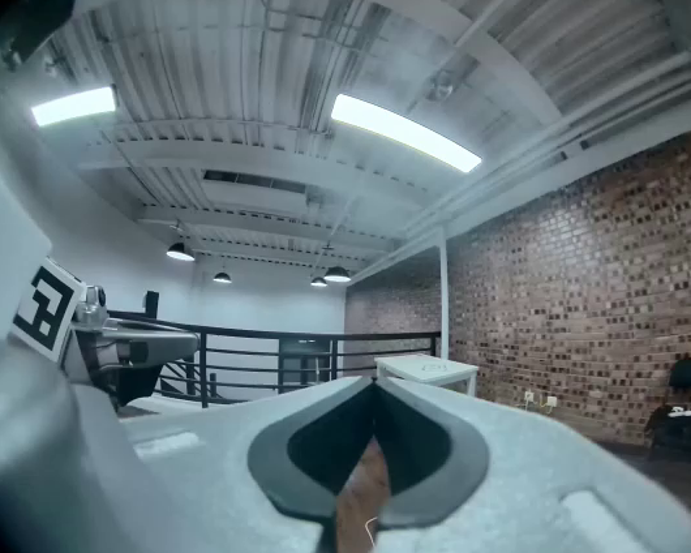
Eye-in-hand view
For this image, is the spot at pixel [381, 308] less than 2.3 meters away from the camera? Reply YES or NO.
NO

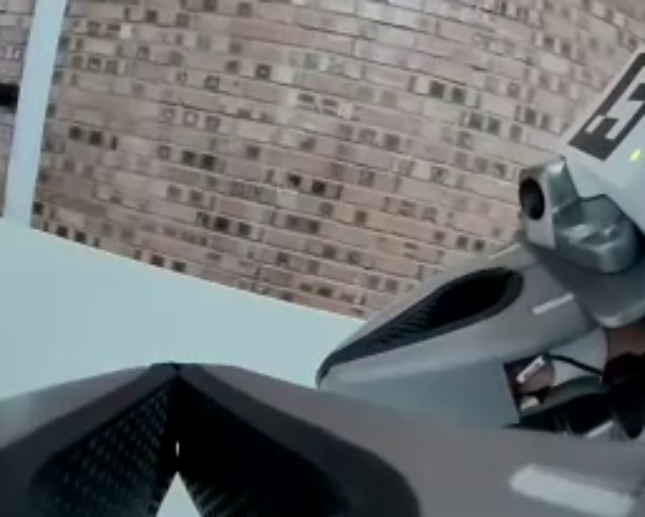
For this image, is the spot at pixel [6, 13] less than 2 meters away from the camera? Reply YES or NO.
YES

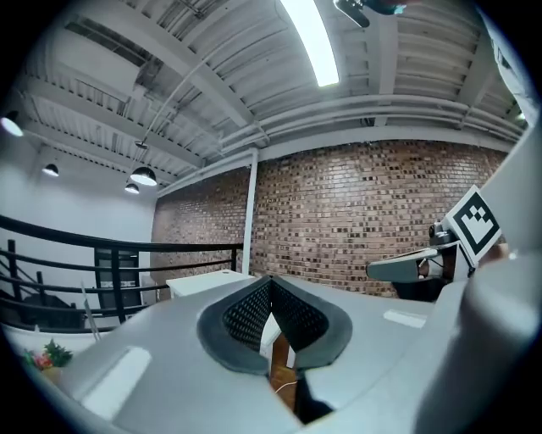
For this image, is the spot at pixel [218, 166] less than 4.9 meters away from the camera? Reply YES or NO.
YES

